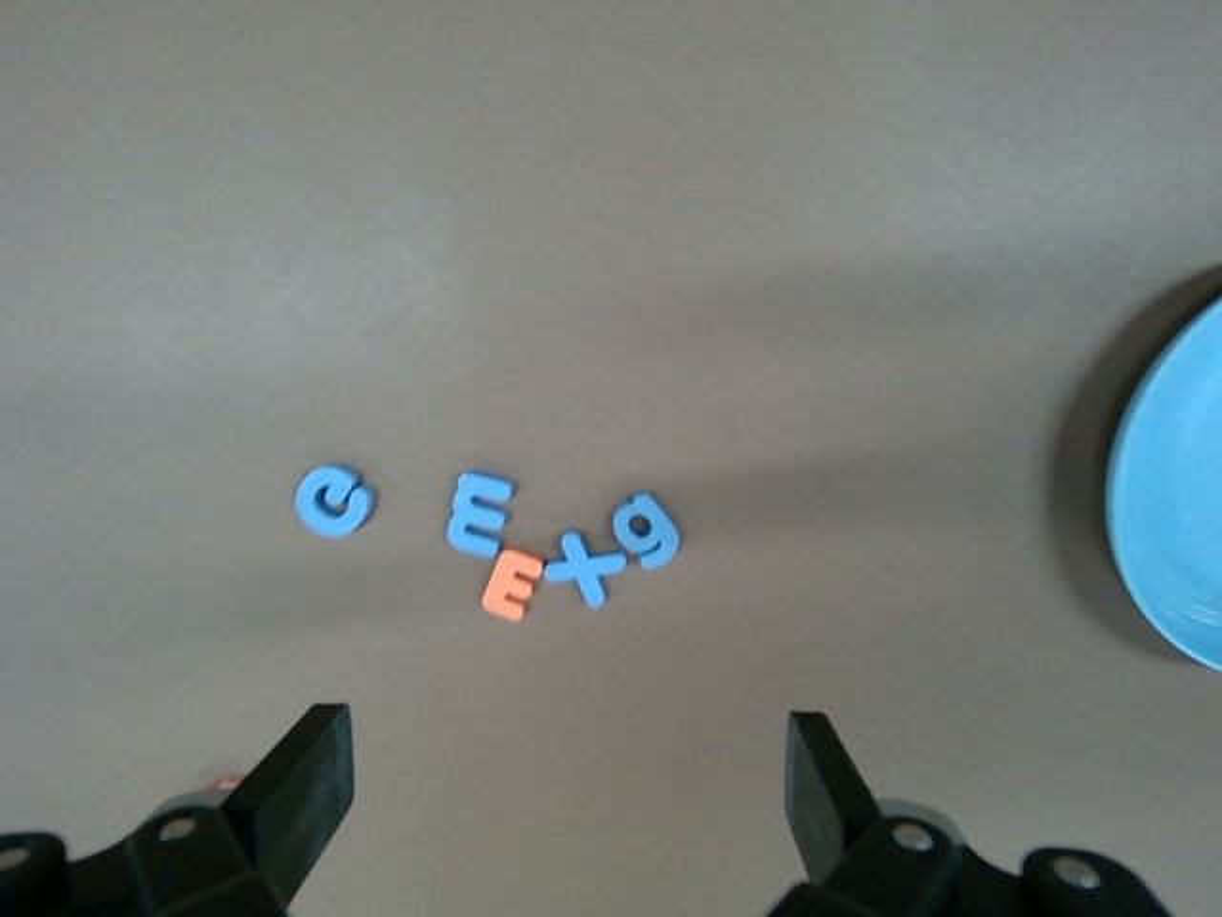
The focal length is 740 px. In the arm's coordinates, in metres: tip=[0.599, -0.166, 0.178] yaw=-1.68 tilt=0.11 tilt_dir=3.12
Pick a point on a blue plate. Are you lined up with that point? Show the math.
Blue plate: at (1165, 476)
Going straight down, the gripper lands at: (590, 523)
Gap right in the picture ≈ 0.262 m
Gap up in the picture ≈ 0.018 m
Picture right, in the arm's axes = (cos(yaw), sin(yaw)) = (cos(-1.68), sin(-1.68)) = (-0.109, -0.994)
Picture up, in the arm's axes = (-sin(yaw), cos(yaw)) = (0.994, -0.109)
Move = gap right * picture right + gap up * picture up = 0.262 * (-0.109, -0.994) + 0.018 * (0.994, -0.109) = (-0.011, -0.262) m
Goal = tip + move = (0.599, -0.166) + (-0.011, -0.262) = (0.588, -0.428) m
Distance to move = sqrt((-0.011)^2 + (-0.262)^2) = 0.262 m
Lined up (within 0.02 m)? 0.262 >= 0.02, so no
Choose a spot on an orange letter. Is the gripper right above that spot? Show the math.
Orange letter: at (510, 583)
Going straight down, the gripper lands at: (590, 523)
Gap right in the picture ≈ -0.037 m
Gap up in the picture ≈ -0.026 m
Picture right, in the arm's axes = (cos(yaw), sin(yaw)) = (cos(-1.68), sin(-1.68)) = (-0.109, -0.994)
Picture up, in the arm's axes = (-sin(yaw), cos(yaw)) = (0.994, -0.109)
Move = gap right * picture right + gap up * picture up = -0.037 * (-0.109, -0.994) + (-0.026) * (0.994, -0.109) = (-0.022, 0.040) m
Goal = tip + move = (0.599, -0.166) + (-0.022, 0.040) = (0.577, -0.126) m
Distance to move = sqrt((-0.022)^2 + 0.040^2) = 0.046 m
Lined up (within 0.02 m)? 0.046 >= 0.02, so no
